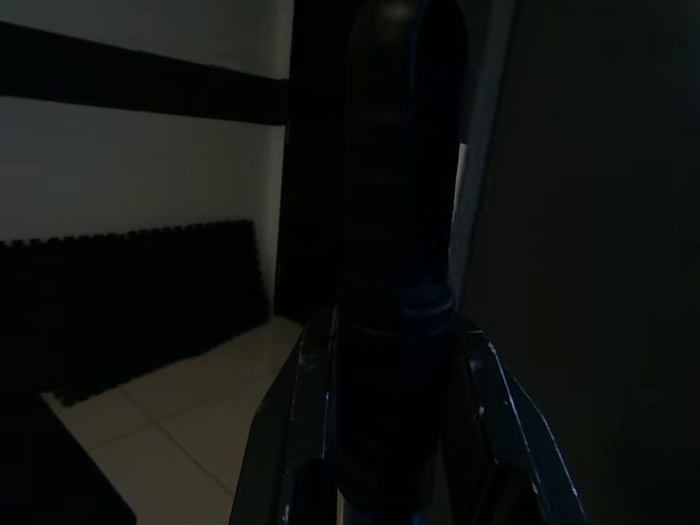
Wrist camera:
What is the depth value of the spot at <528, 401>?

approximately 71 mm

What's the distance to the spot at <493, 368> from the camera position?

approximately 75 mm

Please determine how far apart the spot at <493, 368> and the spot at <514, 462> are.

approximately 17 mm

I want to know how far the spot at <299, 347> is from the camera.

approximately 85 mm

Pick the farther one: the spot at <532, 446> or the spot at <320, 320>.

the spot at <320, 320>

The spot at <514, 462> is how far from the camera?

approximately 62 mm

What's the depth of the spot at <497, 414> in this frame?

approximately 68 mm

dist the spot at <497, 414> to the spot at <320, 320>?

approximately 39 mm

